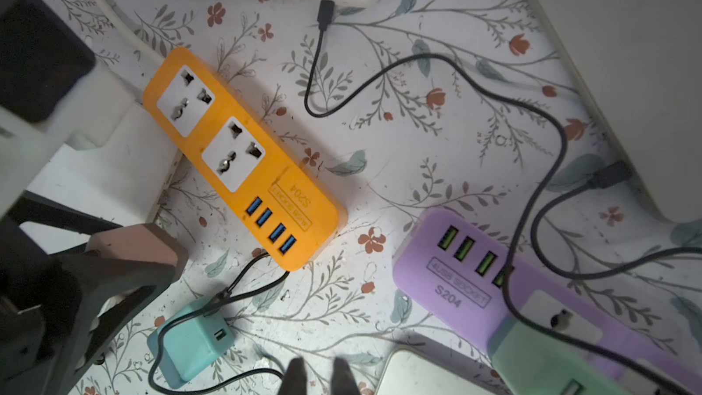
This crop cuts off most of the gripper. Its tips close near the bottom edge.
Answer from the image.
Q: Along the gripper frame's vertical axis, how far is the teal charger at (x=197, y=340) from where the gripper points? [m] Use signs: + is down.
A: 0.074
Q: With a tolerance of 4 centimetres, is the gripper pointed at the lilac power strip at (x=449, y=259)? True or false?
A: false
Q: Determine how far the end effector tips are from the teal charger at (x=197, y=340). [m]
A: 0.136
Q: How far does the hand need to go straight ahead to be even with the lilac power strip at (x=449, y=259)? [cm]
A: 6.7
